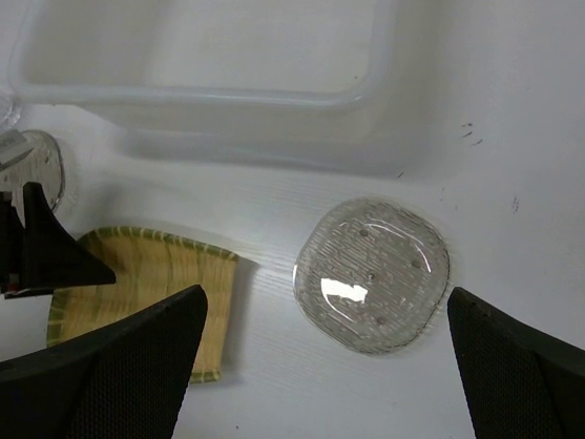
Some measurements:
Query: Suppose you trimmed away the left half of the picture. Would most of the tan plate at (154,265) remain? Return JSON.
Result: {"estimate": "no"}
Query: Suppose you stand behind the camera facing the same way. Which shoulder, right or left, is the tan plate at (154,265) farther from? Return JSON.
Result: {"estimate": "right"}
